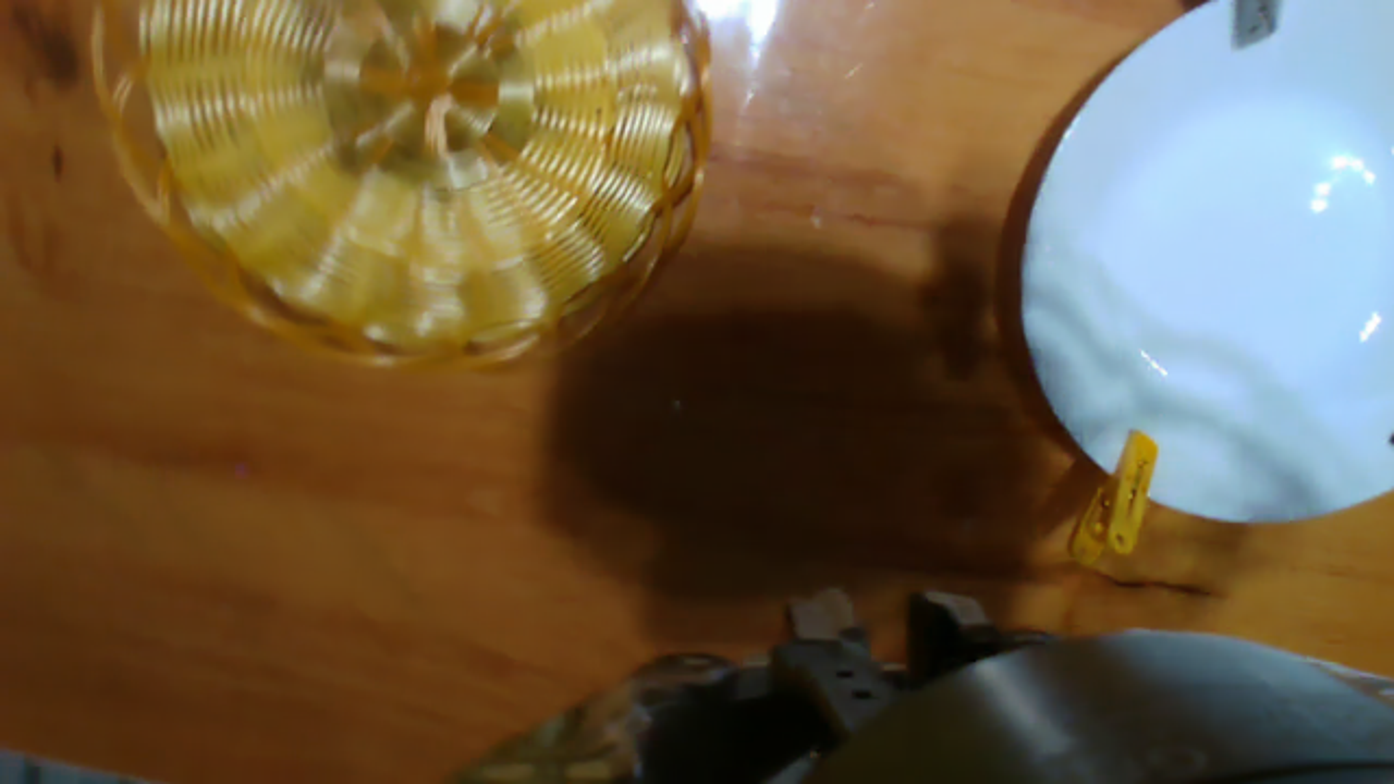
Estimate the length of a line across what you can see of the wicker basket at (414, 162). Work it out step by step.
True span ≈ 21.2 cm
Edge pixels: (131, 181), (700, 181)
Span in pixels = 700 - 131 = 569 px
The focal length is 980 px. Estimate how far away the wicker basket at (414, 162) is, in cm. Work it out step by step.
Distance = focal length · true span / span in pixels = 980 · 21.2 / 569 = 36.5 cm
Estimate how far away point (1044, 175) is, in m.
0.371
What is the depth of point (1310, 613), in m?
0.449
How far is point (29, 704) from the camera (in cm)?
46.4
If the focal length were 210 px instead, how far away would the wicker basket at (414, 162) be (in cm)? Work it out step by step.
Distance = focal length · true span / span in pixels = 210 · 21.2 / 569 = 7.8 cm
